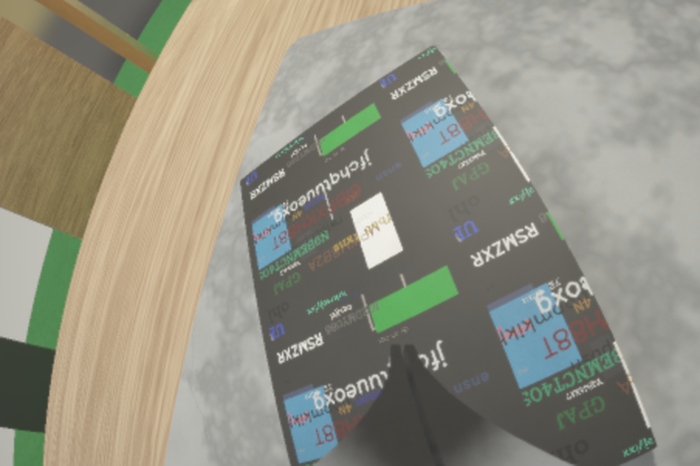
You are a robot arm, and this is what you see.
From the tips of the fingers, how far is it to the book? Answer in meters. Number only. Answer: 0.056
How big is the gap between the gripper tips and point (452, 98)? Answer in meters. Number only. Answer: 0.119
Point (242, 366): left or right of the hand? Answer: left
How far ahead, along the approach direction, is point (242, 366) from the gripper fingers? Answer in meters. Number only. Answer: 0.092
